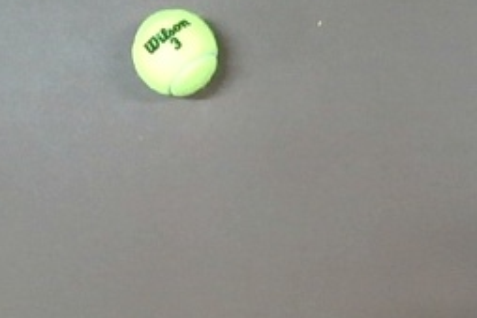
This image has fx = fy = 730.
1. Judging by the image, how wide do you think the tennis ball seen at (177, 53) is? A rough figure will do.
67 mm.
